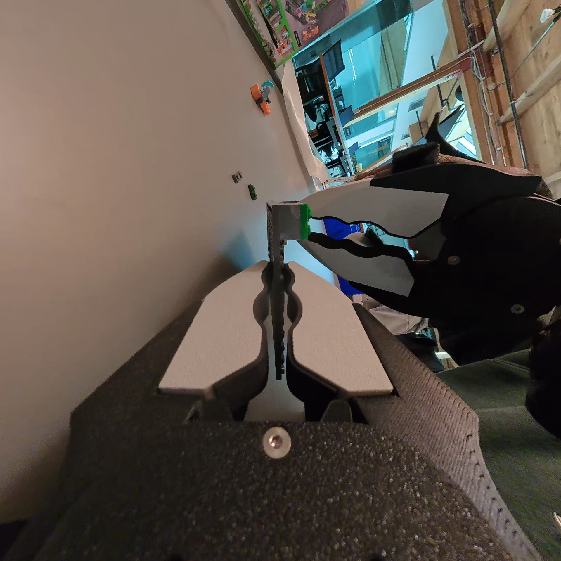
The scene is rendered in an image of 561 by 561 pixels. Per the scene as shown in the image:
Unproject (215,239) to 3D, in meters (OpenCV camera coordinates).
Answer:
(-0.052, -0.033, 0.191)

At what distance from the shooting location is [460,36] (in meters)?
4.118

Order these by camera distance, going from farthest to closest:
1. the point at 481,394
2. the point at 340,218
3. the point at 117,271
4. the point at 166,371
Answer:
the point at 481,394, the point at 340,218, the point at 117,271, the point at 166,371

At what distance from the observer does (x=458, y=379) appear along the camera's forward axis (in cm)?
26.7

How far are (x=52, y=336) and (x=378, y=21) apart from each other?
7.077m

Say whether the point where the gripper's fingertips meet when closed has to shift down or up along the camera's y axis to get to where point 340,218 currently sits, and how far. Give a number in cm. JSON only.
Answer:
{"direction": "up", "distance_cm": 3.1}

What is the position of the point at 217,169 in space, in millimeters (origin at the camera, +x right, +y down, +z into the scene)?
(-58, -103, 218)

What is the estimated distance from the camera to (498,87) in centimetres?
401.6

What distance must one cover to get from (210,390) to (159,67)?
0.229m

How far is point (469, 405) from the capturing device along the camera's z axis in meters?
0.236

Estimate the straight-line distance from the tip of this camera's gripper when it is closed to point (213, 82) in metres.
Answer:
0.236

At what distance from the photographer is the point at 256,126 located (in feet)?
1.120

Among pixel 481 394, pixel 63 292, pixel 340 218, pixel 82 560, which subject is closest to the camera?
pixel 82 560

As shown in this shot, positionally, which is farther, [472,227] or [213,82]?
[213,82]

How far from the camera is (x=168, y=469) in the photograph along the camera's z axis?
0.045 meters

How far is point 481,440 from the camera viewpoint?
0.657ft

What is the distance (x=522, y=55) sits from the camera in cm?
354.1

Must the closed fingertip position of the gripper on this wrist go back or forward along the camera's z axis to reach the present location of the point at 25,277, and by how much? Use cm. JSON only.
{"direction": "back", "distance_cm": 6.0}

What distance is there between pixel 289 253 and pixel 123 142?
9.51 inches

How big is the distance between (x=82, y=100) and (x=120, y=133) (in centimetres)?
1.9

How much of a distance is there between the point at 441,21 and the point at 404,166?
7.436 meters

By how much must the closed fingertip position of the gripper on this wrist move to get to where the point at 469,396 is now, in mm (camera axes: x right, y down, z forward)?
(198, 129, 101)

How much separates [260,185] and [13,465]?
298mm

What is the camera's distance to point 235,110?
0.282 metres

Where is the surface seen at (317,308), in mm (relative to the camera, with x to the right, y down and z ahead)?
(14, 11, 92)

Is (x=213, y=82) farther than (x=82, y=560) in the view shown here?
Yes

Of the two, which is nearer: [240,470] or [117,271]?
[240,470]
